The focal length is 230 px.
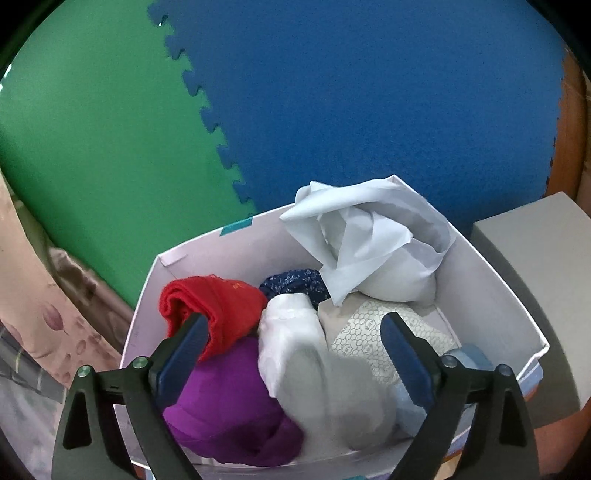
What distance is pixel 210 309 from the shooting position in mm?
133

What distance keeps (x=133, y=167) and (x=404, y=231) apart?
0.451 metres

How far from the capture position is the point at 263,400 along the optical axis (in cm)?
14.5

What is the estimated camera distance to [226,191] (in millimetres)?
398

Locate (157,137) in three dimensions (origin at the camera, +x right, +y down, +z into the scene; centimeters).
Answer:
(-23.8, -19.7, 30.6)

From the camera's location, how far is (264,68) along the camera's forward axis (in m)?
0.254

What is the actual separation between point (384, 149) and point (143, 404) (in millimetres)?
436

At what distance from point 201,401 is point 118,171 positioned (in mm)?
437

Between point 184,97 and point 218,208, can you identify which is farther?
point 218,208

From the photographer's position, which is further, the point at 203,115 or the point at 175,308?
the point at 203,115

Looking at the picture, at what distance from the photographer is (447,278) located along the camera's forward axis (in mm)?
175

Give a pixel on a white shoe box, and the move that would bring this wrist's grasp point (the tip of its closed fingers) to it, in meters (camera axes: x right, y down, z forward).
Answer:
(221, 251), offset (-0.082, -0.034, 0.117)

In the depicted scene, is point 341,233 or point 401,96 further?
point 401,96

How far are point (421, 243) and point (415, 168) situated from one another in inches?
12.67

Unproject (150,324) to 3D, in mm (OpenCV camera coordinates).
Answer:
(-142, 73, 184)

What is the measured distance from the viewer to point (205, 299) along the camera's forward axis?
0.450 feet

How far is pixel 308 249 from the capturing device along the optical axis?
15.2 centimetres

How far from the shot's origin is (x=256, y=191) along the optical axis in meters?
0.401
